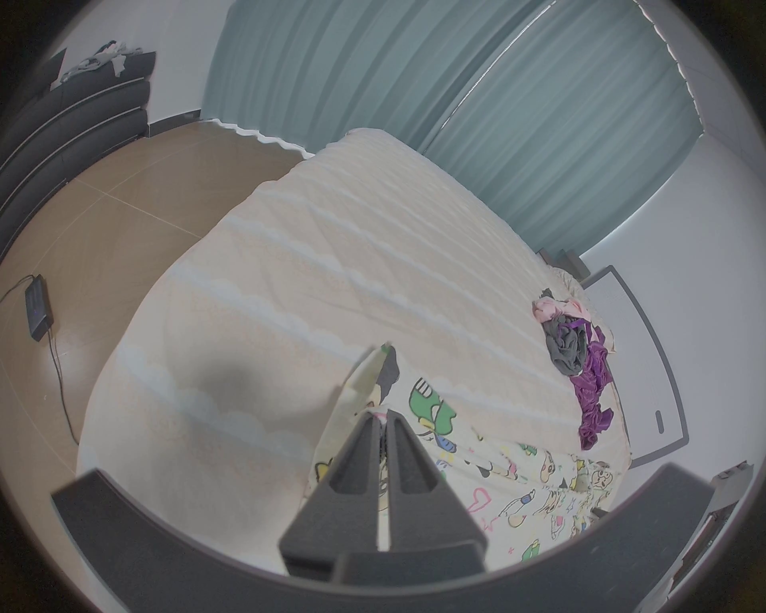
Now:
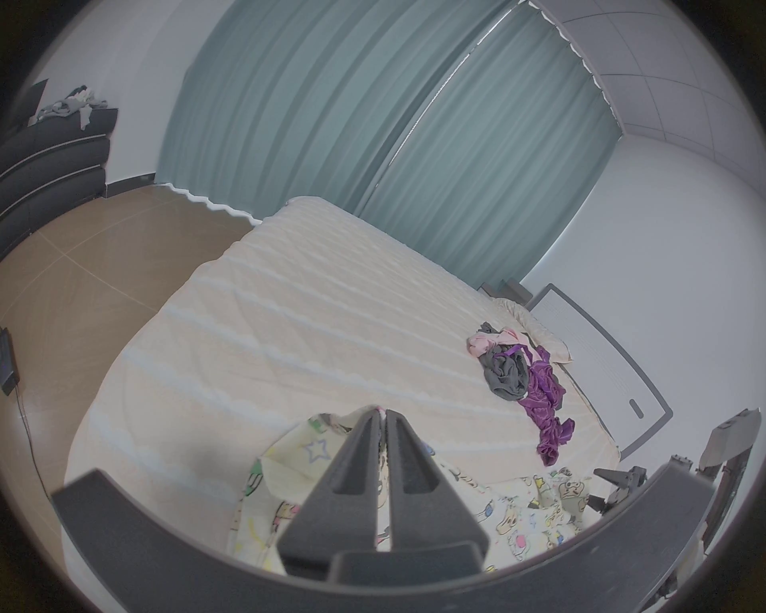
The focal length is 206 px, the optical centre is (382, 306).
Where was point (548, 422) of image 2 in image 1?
[591, 407]
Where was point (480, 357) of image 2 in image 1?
[544, 323]
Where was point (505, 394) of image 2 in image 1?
[563, 367]
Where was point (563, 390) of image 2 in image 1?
[610, 378]
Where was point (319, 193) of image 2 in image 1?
[380, 127]
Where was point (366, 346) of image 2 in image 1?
[449, 287]
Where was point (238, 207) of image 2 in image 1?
[291, 141]
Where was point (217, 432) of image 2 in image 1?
[293, 369]
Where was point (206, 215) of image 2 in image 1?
[258, 148]
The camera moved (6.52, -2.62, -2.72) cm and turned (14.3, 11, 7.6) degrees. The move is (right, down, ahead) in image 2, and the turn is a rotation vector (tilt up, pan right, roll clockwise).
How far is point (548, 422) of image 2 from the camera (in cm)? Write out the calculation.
In image 1: (591, 407)
Lens distortion: too large to triangulate
Estimated depth ≈ 40.9 cm
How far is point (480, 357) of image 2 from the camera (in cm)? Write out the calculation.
In image 1: (544, 323)
Lens distortion: too large to triangulate
Estimated depth ≈ 52.4 cm
